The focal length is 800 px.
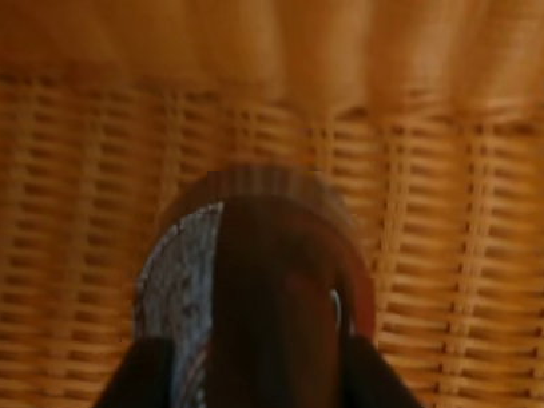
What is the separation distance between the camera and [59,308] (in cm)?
23.9

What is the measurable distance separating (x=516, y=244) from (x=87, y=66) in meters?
0.133

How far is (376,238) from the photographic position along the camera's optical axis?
0.233 metres

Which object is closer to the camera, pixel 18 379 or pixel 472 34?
pixel 472 34

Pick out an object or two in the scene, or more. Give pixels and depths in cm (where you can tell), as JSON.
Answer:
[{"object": "woven floor", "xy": [14, 272], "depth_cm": 24.1}, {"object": "dark bottle", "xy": [262, 272]}]

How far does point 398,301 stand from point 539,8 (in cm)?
8.6

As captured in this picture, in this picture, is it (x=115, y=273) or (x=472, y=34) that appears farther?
(x=115, y=273)

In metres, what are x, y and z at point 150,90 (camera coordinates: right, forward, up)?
(-0.037, 0.242, 0.034)

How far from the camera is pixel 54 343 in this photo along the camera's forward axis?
0.780 feet

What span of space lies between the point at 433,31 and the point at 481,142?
43 mm

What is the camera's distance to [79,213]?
0.792ft

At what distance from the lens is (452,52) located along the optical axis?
21.1 centimetres

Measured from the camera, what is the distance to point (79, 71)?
24.0cm

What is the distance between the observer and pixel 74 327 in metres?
0.238

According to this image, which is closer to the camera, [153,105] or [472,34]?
[472,34]

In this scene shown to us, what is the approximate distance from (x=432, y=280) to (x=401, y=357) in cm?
2.3

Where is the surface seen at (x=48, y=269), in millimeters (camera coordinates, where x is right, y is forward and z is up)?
(-67, 241, -20)

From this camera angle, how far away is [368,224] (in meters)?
0.234
